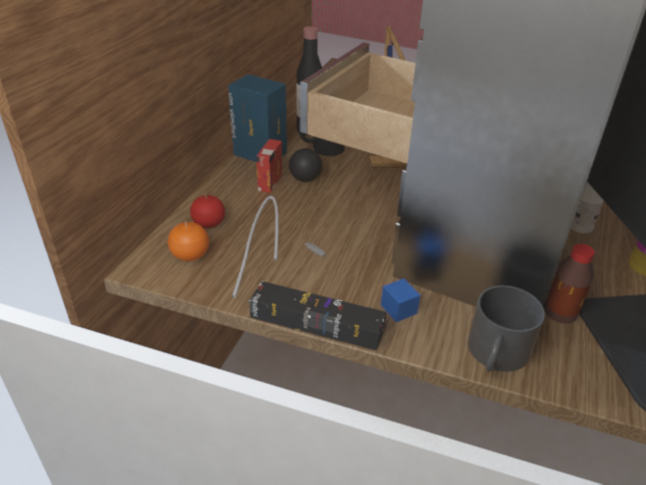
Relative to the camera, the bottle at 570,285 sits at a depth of 83.6 centimetres.
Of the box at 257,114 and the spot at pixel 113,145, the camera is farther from the box at 257,114.
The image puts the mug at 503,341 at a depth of 77.0 centimetres.
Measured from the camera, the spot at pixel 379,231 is 105.7 centimetres away.
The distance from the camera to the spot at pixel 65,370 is 72.8 centimetres.
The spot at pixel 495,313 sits 85.6 centimetres from the camera.
